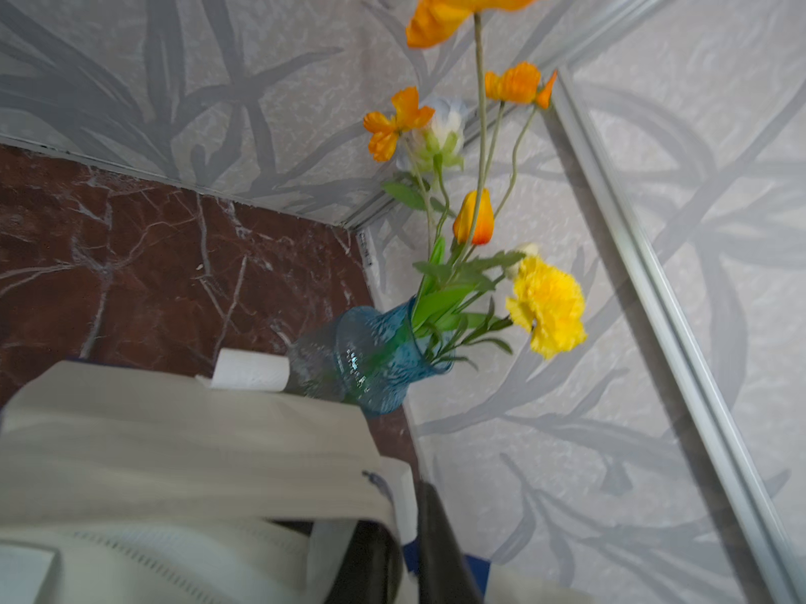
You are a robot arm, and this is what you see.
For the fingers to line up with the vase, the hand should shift 0.051 metres left.
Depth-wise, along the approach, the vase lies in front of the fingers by 0.241 metres.
